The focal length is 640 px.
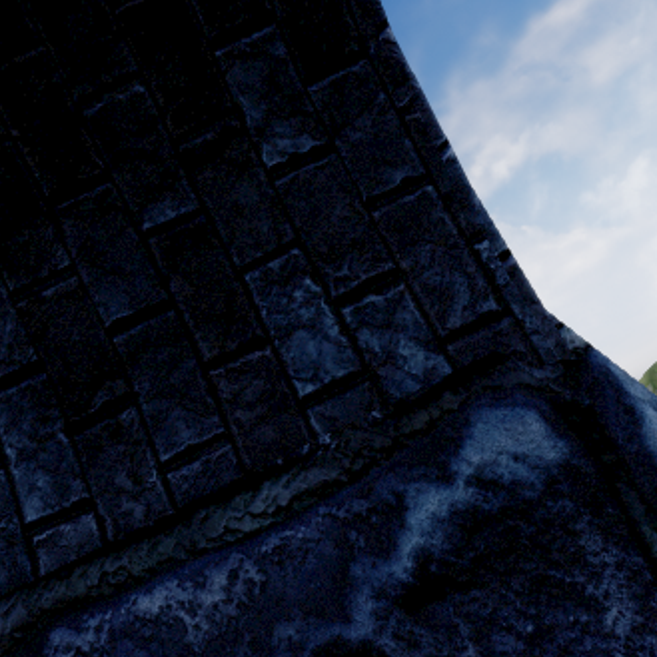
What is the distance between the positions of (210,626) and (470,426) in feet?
2.19

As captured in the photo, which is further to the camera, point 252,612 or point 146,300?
point 146,300

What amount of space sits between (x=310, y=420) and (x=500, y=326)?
18.3 inches

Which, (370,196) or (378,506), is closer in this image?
(378,506)

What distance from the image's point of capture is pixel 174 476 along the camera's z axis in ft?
4.70

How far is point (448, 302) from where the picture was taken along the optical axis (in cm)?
151

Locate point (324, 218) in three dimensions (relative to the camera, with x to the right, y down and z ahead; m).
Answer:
(-0.02, -0.27, 1.52)

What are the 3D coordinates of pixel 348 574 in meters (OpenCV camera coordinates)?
(0.02, 0.48, 1.38)

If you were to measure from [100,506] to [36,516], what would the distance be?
150 millimetres

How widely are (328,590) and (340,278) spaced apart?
0.65 meters

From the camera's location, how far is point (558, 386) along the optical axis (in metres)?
1.48

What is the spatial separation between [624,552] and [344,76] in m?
1.12

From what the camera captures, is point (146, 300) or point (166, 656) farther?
point (146, 300)

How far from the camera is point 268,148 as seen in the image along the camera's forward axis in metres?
1.48

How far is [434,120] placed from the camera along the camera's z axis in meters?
1.55

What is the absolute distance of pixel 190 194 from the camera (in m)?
1.46

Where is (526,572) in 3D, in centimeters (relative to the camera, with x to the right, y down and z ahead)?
(35, 44, 137)

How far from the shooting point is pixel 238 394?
147cm

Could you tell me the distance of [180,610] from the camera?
136 centimetres

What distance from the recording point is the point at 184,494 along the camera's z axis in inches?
56.1

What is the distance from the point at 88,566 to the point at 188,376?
0.45m
